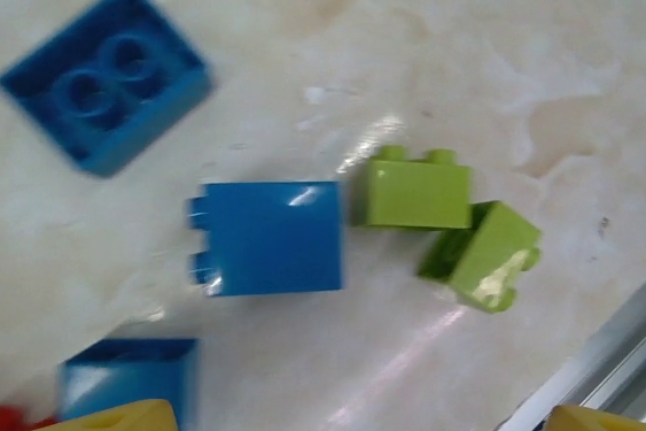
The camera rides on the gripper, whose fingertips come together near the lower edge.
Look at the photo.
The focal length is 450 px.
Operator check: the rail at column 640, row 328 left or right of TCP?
right
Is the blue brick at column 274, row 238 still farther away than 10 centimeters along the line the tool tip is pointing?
No.
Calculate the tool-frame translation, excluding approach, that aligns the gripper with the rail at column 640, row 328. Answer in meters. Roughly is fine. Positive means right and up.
0.12, -0.04
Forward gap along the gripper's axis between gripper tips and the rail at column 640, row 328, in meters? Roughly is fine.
0.09
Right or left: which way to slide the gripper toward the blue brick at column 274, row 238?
left
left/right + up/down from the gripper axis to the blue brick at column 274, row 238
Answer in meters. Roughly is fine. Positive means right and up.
-0.02, 0.02
